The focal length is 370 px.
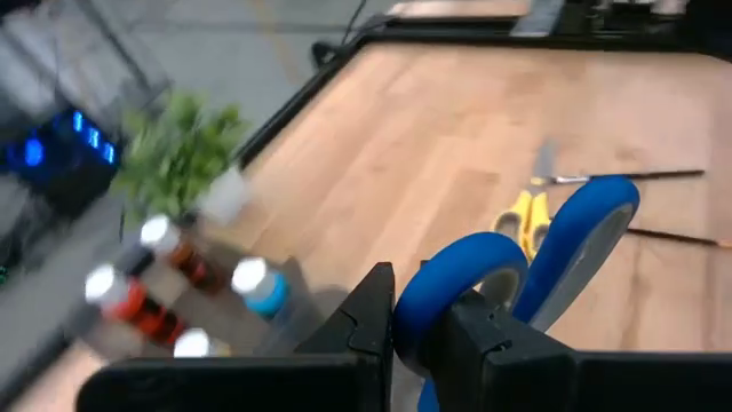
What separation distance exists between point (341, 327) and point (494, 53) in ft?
2.091

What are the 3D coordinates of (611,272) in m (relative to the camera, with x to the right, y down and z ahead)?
(0.215, 0.056, 0.325)

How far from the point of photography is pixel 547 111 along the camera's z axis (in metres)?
0.482

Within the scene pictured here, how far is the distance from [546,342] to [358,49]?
732mm

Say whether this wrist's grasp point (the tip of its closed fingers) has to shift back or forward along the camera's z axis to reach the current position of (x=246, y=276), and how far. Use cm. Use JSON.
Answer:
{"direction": "forward", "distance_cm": 17.1}

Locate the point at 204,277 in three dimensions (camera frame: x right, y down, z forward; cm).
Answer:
(-17.2, 7.1, 38.6)

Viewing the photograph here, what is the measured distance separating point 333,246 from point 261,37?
334.8cm

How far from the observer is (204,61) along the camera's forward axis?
10.374 ft

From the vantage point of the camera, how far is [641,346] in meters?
0.283

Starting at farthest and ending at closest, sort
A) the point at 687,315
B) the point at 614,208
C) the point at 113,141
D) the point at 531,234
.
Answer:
the point at 113,141, the point at 531,234, the point at 687,315, the point at 614,208

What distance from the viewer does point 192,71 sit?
3.071m

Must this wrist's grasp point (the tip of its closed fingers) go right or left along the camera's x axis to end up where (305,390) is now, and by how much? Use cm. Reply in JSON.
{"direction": "left", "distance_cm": 1.6}

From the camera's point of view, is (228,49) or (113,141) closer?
(113,141)

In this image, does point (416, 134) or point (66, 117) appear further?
point (66, 117)

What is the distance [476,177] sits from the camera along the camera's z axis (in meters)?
0.435

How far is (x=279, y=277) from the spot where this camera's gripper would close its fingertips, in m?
0.213

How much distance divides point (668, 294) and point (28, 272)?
2.981 meters

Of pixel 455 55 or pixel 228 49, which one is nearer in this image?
pixel 455 55

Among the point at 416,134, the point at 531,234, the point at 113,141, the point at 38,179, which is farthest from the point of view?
the point at 113,141

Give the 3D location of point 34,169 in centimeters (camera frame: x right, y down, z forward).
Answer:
(-209.3, -25.0, 229.5)

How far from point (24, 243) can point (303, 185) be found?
279.7cm

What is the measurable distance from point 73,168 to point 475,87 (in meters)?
2.837

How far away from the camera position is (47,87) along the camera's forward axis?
8.297 ft

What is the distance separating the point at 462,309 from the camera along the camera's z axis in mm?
74

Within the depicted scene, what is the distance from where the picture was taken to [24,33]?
246.6 centimetres

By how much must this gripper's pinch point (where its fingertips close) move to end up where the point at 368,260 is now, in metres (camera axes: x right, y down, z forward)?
(-0.010, 0.034, 0.283)

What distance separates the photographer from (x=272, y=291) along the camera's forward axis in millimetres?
291
